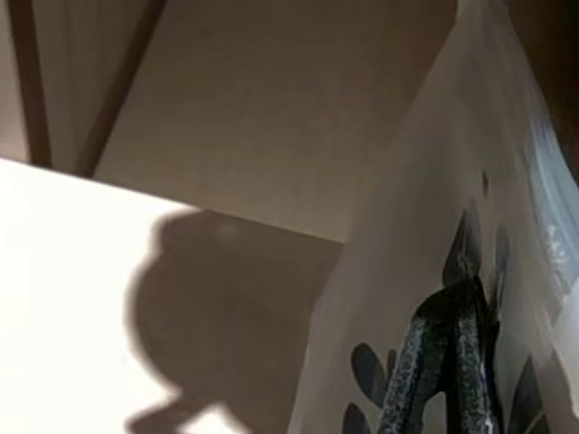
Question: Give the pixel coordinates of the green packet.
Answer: The camera can't see the green packet from here.

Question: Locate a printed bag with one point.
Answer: (403, 247)

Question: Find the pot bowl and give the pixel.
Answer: I don't see any pot bowl in this image.

